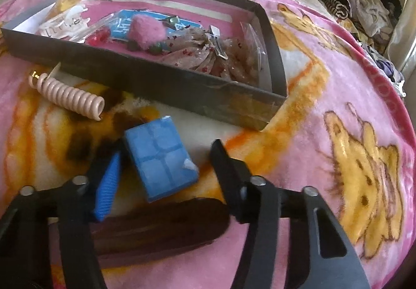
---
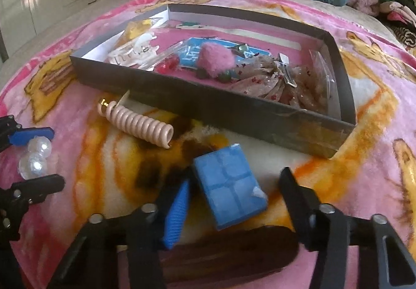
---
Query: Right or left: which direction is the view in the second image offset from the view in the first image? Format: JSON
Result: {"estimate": "left"}
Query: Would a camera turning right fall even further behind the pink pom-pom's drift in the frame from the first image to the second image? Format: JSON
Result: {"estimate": "no"}
